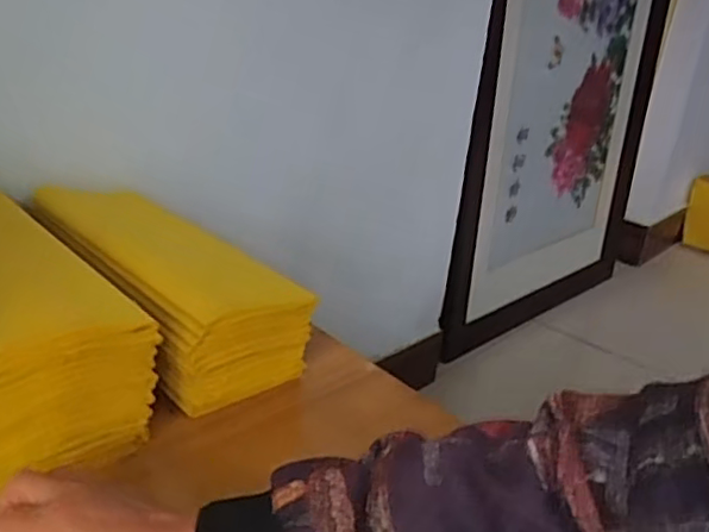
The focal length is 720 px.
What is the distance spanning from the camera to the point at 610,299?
199.5cm

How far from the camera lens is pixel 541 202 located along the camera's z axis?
1688 mm

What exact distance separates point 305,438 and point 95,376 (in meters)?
0.193

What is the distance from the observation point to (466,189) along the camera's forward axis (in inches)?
60.92

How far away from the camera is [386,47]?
1206 millimetres

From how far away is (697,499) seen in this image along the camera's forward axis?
0.272 m

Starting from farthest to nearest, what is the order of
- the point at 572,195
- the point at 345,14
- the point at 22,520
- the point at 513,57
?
the point at 572,195 > the point at 513,57 > the point at 345,14 > the point at 22,520

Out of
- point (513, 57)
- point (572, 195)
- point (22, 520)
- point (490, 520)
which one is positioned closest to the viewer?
point (490, 520)

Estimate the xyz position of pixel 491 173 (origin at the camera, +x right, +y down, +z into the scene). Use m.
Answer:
(0.280, -0.190, 1.542)

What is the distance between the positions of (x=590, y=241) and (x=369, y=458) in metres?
1.670

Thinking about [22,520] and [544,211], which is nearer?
[22,520]

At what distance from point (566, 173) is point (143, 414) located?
4.690 feet

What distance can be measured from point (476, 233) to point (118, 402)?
3.883ft

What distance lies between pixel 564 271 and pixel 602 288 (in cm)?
19.9

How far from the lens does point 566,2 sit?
1544 mm

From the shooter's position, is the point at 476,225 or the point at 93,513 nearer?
the point at 93,513

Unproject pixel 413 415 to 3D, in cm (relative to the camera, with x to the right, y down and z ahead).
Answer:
(5.1, 13.3, 64.0)

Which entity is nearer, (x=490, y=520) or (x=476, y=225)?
(x=490, y=520)

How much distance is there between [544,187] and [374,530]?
143.5 centimetres

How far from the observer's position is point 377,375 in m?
0.673

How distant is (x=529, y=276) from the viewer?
5.710ft

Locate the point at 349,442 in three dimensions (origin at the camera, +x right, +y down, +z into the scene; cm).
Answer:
(-0.5, 14.9, 60.9)

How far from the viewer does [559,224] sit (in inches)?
70.02
